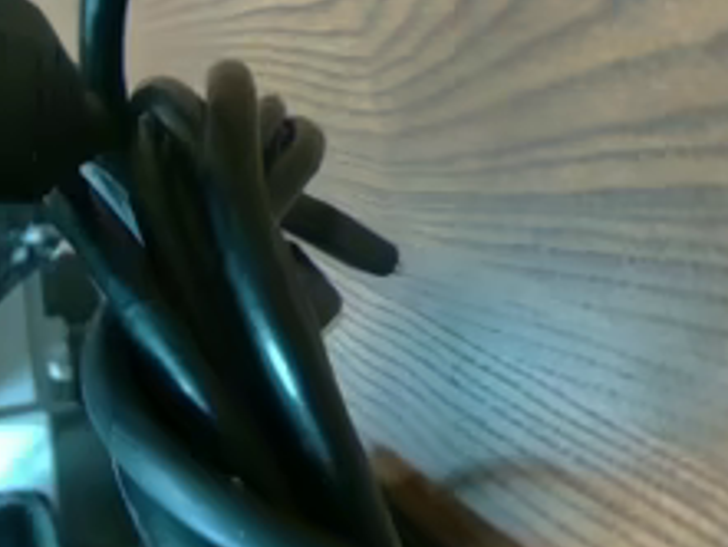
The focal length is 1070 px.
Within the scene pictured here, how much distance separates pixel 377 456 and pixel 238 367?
0.35 metres

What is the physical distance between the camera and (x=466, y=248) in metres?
0.36

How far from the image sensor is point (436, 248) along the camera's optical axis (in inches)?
14.80

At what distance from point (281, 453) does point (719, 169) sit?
0.596 feet

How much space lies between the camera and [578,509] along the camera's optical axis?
316mm

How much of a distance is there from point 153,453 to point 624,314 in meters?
0.21

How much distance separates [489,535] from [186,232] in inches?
11.05

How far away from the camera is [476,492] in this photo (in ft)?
1.22

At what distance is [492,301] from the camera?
34.6cm

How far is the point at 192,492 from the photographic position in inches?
3.64

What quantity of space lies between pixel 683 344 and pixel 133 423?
19.6cm

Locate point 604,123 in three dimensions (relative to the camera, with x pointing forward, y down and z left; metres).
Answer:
(0.285, -0.040, -0.065)

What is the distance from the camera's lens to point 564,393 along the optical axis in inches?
12.40

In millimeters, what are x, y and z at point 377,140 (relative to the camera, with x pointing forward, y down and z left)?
(407, -50, -6)

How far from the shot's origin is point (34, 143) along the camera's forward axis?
11.4 cm

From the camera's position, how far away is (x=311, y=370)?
98mm

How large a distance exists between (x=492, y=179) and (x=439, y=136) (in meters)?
0.04

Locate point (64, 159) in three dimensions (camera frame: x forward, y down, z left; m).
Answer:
(0.118, -0.012, 0.032)
